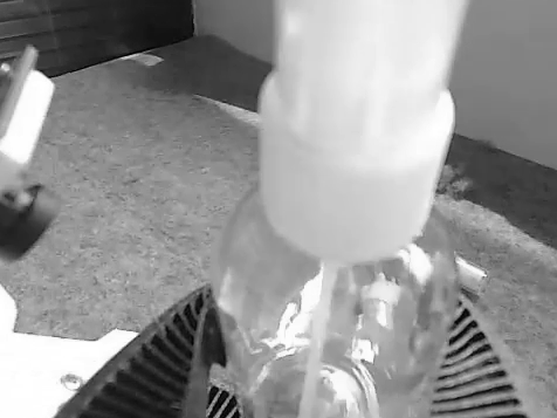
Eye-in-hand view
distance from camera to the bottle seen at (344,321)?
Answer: 0.088 m
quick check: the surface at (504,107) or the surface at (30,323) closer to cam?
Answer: the surface at (30,323)
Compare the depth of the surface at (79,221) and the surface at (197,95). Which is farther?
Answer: the surface at (197,95)
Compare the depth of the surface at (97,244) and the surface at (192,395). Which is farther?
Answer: the surface at (97,244)
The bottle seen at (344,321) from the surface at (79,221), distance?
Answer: 0.358 m
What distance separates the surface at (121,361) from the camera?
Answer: 0.093 m
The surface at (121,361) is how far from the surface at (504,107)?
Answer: 0.459 m
